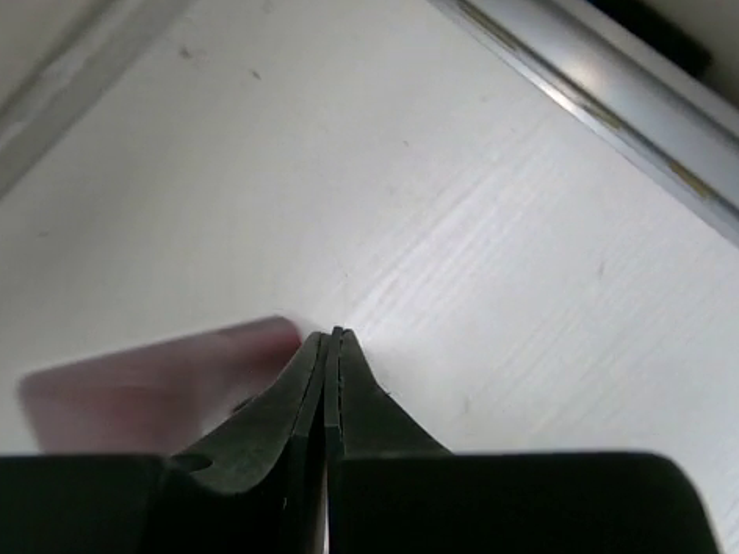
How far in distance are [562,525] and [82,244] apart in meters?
0.354

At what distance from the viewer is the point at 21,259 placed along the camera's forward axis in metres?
0.343

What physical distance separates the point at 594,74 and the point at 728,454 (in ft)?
0.666

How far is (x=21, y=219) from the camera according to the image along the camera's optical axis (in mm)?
348

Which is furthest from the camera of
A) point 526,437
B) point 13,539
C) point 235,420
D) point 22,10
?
point 22,10

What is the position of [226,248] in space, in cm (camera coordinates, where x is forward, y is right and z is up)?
(32.9, -7.7, 1.6)

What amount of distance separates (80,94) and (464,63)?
0.739 ft

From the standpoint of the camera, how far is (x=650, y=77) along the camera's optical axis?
332 millimetres

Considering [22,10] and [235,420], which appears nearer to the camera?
[235,420]

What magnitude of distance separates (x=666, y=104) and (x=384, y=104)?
0.149 metres

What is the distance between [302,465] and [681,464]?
0.874 feet

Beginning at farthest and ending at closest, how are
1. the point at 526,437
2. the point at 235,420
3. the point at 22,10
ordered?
the point at 22,10
the point at 526,437
the point at 235,420

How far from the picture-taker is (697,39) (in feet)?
1.076

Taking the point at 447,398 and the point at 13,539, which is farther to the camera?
the point at 447,398

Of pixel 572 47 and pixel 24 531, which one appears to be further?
pixel 572 47

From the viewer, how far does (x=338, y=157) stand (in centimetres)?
33.0

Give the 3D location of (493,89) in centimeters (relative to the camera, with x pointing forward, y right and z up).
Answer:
(32.5, 6.6, 9.9)

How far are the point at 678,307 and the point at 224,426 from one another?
26.7cm

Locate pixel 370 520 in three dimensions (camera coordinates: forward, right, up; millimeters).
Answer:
(32, 0, -12)

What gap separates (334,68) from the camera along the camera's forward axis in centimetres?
33.8

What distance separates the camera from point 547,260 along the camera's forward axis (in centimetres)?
30.8

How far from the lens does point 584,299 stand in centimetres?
30.3

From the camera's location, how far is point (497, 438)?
0.975ft
